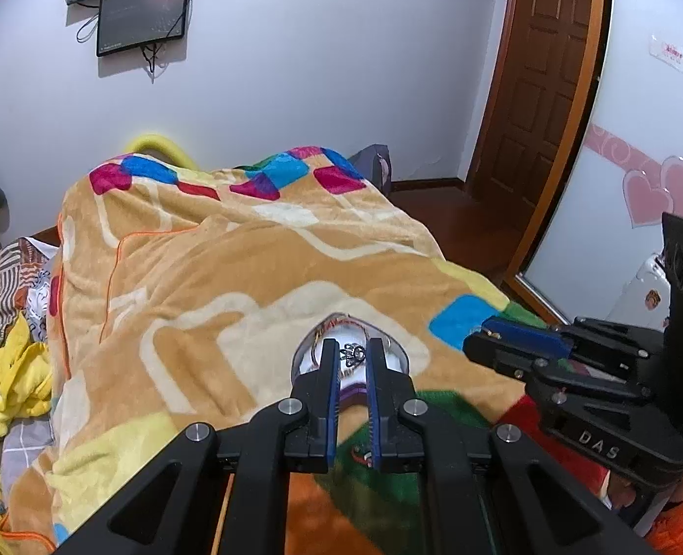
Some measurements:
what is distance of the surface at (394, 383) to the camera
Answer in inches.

That's 3.6 in.

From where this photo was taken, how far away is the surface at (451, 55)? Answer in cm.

Roughly 143.4 cm.

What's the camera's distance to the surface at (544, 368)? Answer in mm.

115 mm, roughly.

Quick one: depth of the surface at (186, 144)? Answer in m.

Maybe 1.181 m.

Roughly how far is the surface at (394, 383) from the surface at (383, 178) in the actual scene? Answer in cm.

My estimate is 150.7 cm.

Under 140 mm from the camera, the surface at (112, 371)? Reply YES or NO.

NO

